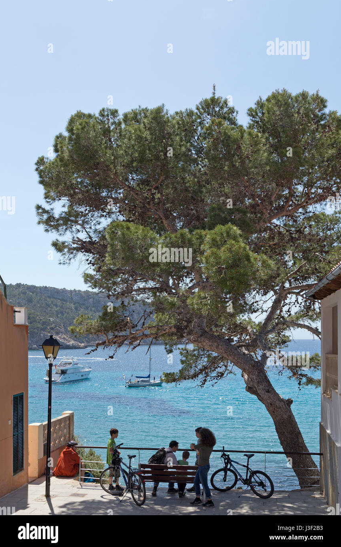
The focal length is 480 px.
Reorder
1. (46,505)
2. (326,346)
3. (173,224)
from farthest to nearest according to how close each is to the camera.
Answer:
(173,224)
(326,346)
(46,505)

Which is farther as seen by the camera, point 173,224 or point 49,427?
point 173,224

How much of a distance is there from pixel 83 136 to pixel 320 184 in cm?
630

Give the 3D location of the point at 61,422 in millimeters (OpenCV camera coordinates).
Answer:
(-3191, 4397, 13961)

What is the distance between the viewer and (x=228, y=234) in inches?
401

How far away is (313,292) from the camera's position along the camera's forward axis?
31.0ft

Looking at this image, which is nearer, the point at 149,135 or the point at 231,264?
the point at 231,264

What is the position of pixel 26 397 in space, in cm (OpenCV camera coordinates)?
(-336, 289, 1104)

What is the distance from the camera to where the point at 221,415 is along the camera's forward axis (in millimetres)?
54005

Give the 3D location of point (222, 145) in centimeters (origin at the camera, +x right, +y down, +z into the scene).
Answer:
(127, -311, 1155)

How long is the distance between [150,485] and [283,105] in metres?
14.0

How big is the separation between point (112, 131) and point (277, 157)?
4574 millimetres

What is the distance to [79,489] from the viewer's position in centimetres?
1030

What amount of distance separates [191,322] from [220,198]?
3.37 meters

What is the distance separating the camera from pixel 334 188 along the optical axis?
1264 centimetres

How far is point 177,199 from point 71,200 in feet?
9.66

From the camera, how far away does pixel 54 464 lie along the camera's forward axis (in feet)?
43.1

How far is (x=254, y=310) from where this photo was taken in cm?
1364

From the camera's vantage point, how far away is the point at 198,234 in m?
10.9

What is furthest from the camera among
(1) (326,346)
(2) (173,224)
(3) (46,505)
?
(2) (173,224)

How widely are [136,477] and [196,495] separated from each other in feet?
3.97

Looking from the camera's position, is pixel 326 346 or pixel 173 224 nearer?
pixel 326 346

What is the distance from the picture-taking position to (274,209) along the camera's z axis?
12.9 metres
